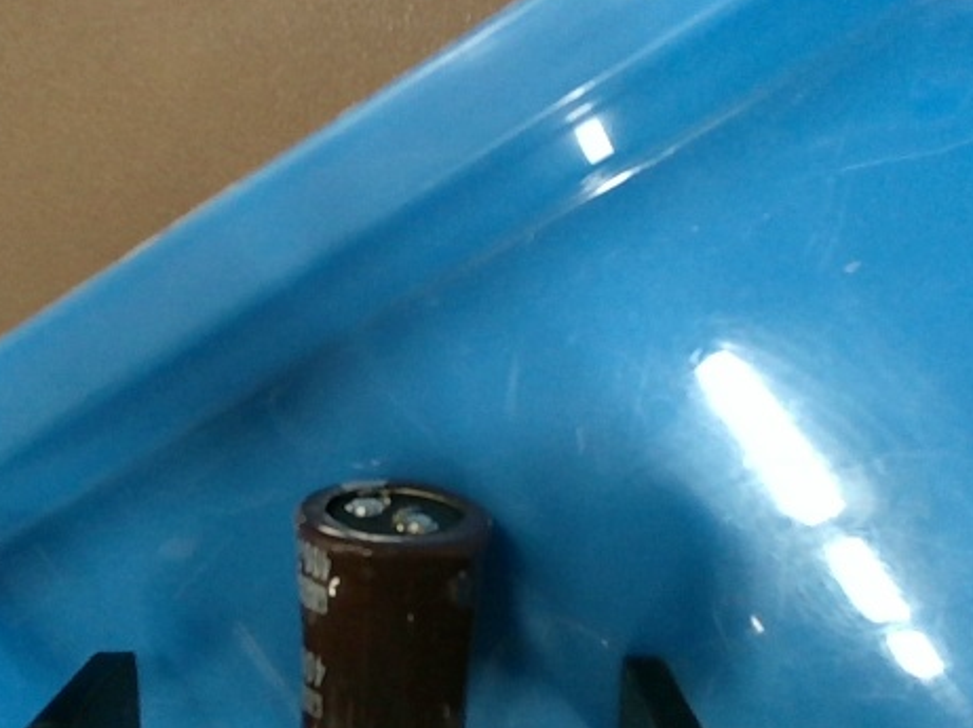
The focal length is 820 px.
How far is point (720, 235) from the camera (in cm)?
12.7
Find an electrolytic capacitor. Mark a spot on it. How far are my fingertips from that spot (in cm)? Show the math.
Where the fingertips would meet: pixel (379, 700), depth ~ 16.4 cm
Electrolytic capacitor: pixel (383, 688), depth ~ 11.6 cm
Forward = object depth - fingertip depth = 11.6 - 16.4 = -4.8 cm
Right of the fingertips ~ 0.4 cm
Down from the fingertips ~ -2.0 cm
Distance = sqrt(forward**2 + right**2 + down**2) = sqrt((-4.8)**2 + 0.4**2 + (-2.0)**2) = 5.2 cm
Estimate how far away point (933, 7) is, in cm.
11.7
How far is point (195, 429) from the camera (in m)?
0.139
